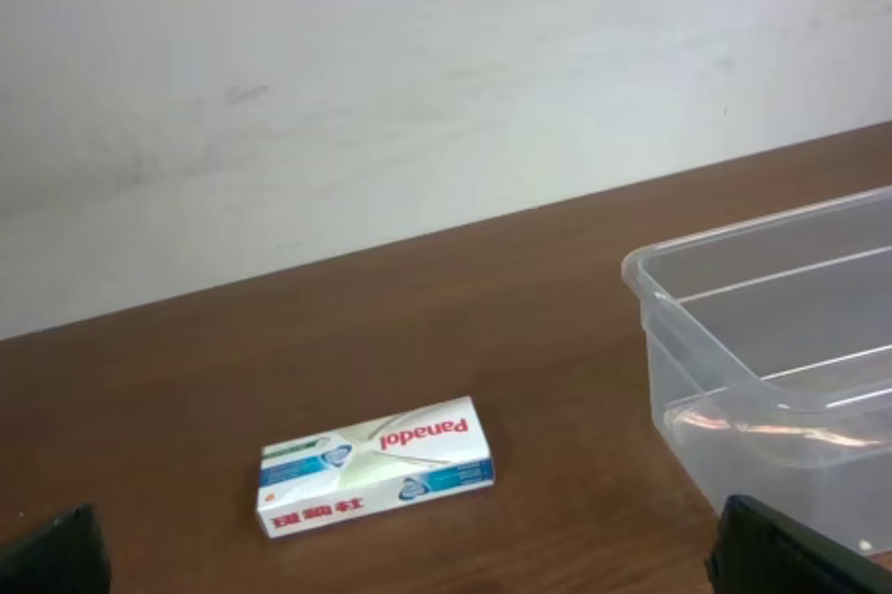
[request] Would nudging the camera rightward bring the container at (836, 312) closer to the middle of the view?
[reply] yes
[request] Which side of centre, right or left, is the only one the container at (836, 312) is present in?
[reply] right
